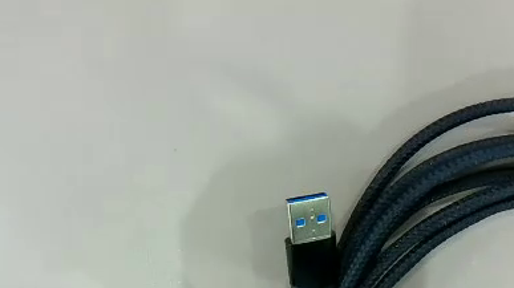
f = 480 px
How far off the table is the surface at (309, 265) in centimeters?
1.5 cm
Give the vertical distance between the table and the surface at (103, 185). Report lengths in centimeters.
0.0 cm
